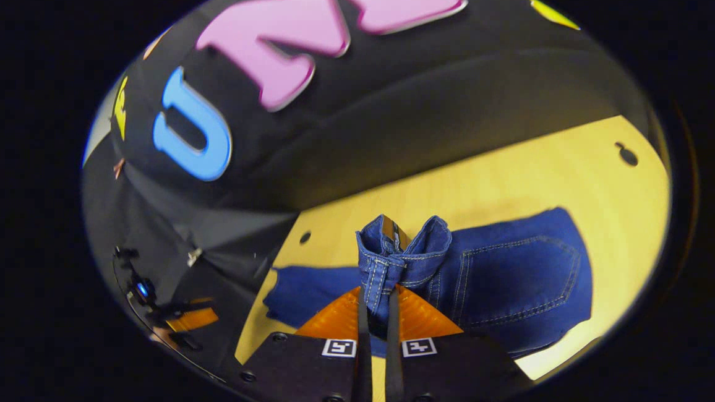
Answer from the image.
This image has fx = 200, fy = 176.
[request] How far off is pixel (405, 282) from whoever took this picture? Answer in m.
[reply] 0.116m
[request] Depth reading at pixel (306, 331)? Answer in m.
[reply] 0.073m
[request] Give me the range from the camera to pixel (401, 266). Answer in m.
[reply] 0.112m
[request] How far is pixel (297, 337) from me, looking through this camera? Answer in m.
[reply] 0.065m
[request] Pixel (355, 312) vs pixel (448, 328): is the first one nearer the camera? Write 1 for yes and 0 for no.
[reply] 0
